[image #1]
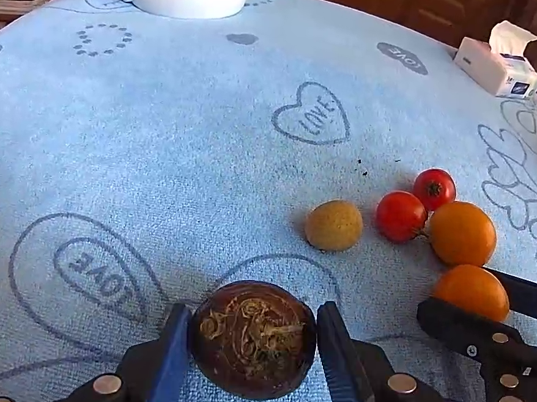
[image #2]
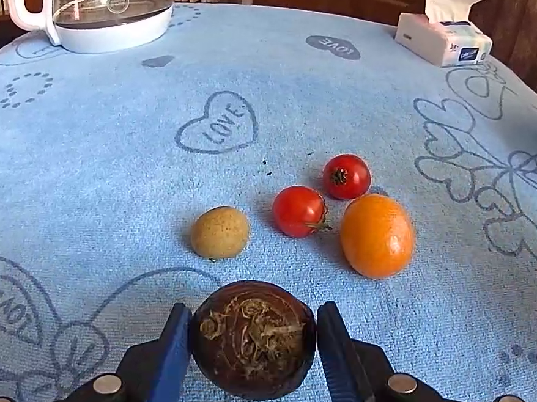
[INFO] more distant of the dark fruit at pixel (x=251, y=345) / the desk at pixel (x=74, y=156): The desk.
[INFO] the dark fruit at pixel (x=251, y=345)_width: 0.04 metres.
